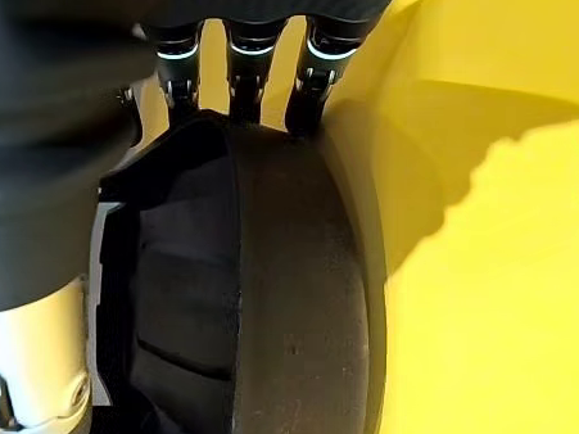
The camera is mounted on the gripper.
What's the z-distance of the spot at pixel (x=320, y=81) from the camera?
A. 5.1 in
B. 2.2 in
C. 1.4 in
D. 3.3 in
A
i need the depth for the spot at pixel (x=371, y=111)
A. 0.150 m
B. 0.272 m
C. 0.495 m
A
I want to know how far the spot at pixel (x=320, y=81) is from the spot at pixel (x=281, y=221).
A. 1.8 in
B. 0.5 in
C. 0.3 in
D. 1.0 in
A
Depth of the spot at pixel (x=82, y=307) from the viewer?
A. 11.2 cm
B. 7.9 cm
B
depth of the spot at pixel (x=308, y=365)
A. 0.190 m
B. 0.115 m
B
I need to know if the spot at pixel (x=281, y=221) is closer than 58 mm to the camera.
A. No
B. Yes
A
